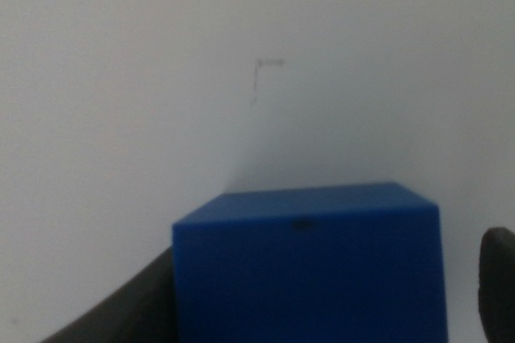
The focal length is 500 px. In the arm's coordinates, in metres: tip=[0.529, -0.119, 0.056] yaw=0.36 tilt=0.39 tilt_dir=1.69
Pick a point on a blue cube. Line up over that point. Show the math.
Blue cube: at (311, 267)
Where the gripper would land: (347, 275)
Error right in the image: about -0.010 m
Error up in the image: about 0.008 m
Image right, in the arm's axes = (cos(yaw), sin(yaw)) = (cos(0.36), sin(0.36)) = (0.936, 0.352)
Image up, in the arm's axes = (-sin(yaw), cos(yaw)) = (-0.352, 0.936)
Move = error right * image right + error up * image up = -0.010 * (0.936, 0.352) + 0.008 * (-0.352, 0.936) = (-0.012, 0.004) m
Goal = tip + move = (0.529, -0.119) + (-0.012, 0.004) = (0.517, -0.115) m
Distance to move = sqrt((-0.012)^2 + 0.004^2) = 0.013 m
Lined up already (within 0.02 m)? 0.013 < 0.02, so yes
